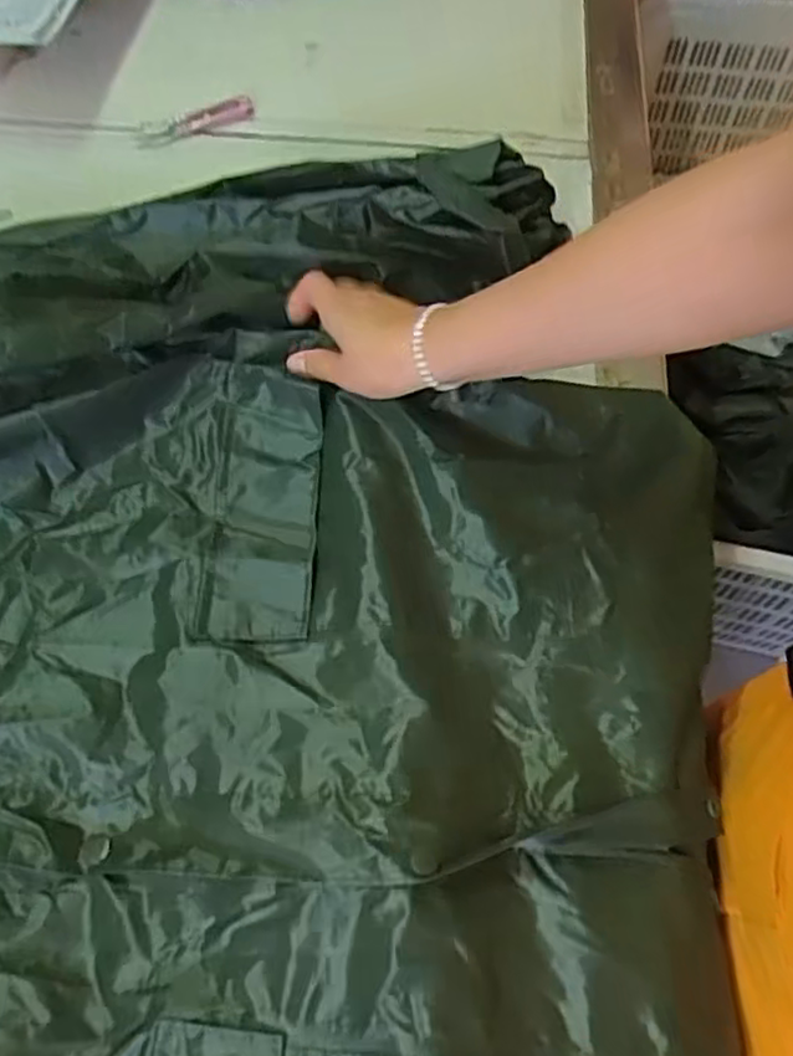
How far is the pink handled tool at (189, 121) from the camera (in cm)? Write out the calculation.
Edge pixels: (137, 141), (254, 103)
True size parallel to the image plane ≈ 10.3 cm
Apparent size = √((254 - 137)² + (141 - 103)²) = 123 px
Focal length ≈ 810 px
Depth = focal length × true size / apparent size = 810 × 10.3 / 123 = 67.8 cm
